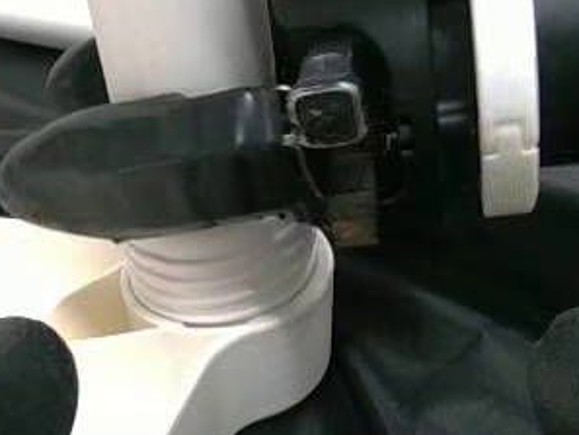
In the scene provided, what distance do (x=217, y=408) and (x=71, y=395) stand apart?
9.1 centimetres

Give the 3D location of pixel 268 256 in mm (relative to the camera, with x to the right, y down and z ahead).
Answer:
(-5, 9, 176)

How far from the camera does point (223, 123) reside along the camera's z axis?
0.136m

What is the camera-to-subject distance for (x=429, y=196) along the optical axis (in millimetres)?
151

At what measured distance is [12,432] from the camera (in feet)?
0.250

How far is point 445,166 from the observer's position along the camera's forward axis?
14.7cm

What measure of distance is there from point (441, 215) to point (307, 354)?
0.182ft

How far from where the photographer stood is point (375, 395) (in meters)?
0.207

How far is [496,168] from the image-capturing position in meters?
0.140

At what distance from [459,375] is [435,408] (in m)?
0.014

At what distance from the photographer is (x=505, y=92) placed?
0.134m

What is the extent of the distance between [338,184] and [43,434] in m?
0.072

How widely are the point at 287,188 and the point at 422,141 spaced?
0.025 meters

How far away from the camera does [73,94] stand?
180 millimetres

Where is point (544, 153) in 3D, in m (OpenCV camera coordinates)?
(0.047, -0.012, 0.152)

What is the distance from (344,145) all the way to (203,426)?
7.9 centimetres

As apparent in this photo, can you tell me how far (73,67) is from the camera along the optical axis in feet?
0.584

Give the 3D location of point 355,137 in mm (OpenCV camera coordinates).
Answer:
(11, -13, 133)
